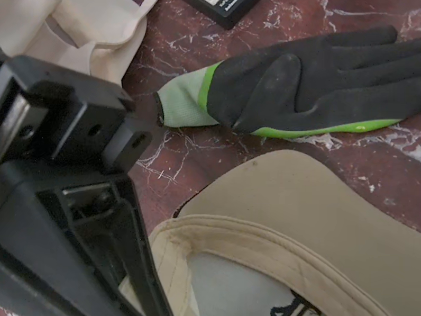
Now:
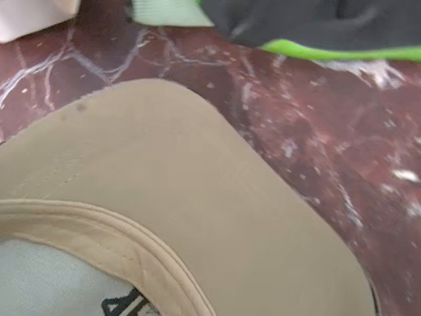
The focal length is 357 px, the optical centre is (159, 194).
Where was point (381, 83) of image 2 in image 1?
[329, 147]
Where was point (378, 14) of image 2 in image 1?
[318, 107]
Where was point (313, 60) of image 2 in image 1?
[284, 138]
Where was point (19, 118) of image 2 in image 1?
hidden
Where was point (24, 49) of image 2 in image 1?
hidden
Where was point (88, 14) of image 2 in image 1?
hidden
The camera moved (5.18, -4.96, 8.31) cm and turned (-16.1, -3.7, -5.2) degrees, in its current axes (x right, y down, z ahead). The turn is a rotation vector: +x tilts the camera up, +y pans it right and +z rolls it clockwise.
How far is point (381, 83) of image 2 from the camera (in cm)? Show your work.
Same point in image 1: (329, 147)
Lens distortion: small, but non-square pixels can throw off triangulation
Depth by eye ~ 19.3 cm
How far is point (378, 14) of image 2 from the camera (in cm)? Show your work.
Same point in image 1: (318, 107)
Lens distortion: small, but non-square pixels can throw off triangulation
Depth by eye ~ 17.9 cm
